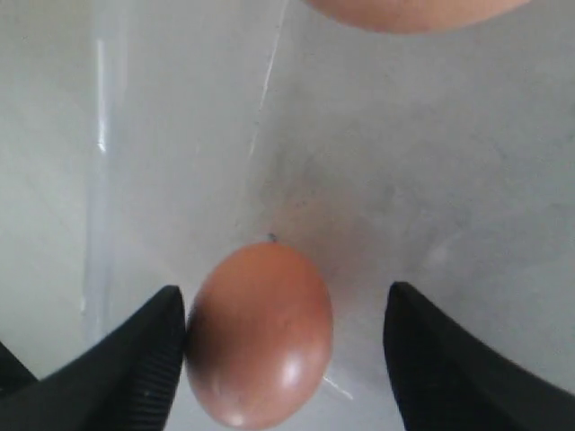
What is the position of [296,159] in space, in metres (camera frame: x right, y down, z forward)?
(0.003, -0.012, 0.139)

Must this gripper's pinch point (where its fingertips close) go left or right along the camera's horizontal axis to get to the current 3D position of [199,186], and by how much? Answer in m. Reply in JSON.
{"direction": "left", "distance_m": 0.031}

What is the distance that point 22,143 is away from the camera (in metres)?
0.196

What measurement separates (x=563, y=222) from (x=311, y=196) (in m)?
0.069

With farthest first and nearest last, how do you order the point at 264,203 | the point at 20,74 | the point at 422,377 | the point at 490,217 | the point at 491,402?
the point at 20,74 → the point at 264,203 → the point at 490,217 → the point at 422,377 → the point at 491,402

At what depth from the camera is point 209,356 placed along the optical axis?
110mm

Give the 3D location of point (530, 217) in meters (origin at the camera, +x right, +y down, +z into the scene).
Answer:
(0.063, 0.005, 0.116)

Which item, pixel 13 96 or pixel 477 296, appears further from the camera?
pixel 13 96

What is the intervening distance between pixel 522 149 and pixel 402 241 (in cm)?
4.1

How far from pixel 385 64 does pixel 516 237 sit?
58 mm

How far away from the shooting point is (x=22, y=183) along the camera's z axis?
0.679ft

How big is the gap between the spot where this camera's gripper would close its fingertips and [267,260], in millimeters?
15

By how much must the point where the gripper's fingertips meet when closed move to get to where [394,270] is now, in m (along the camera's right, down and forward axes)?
(0.034, -0.009, 0.018)

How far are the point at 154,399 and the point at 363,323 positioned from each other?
0.077 meters

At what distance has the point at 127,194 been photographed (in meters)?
0.179

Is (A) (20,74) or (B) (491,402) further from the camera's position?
(A) (20,74)

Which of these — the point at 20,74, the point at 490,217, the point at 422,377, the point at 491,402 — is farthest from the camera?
the point at 20,74

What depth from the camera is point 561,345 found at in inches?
4.90

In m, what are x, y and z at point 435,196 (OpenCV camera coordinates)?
(0.042, 0.000, 0.124)

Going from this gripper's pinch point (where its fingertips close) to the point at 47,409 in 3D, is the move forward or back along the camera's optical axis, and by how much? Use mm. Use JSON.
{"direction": "back", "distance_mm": 55}

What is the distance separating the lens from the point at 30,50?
0.173 meters

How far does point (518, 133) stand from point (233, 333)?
86 mm

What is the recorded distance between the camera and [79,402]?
68 mm

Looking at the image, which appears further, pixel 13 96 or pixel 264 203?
pixel 13 96

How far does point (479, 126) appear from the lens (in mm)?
113

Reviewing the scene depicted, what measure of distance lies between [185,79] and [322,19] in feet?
0.169

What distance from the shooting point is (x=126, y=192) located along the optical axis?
179 millimetres
